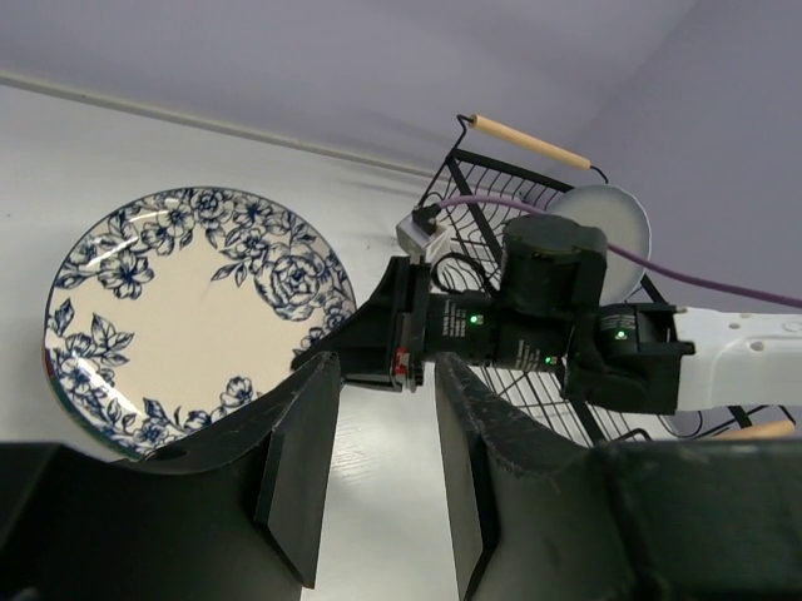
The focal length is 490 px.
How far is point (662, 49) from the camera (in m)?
0.849
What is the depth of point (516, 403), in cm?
62.9
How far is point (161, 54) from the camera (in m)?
0.583
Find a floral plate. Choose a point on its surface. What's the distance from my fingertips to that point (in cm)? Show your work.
Where the fingertips would meet: at (385, 361), depth ≈ 14.9 cm
Floral plate: at (176, 313), depth ≈ 37.1 cm
Ahead = object depth − fingertip depth = 37.1 − 14.9 = 22.2 cm
Right of the fingertips ≈ -16.8 cm
Down from the fingertips ≈ -1.2 cm
Straight-line distance = √(ahead² + right² + down²) = √(22.2² + (-16.8)² + (-1.2)²) = 27.9 cm
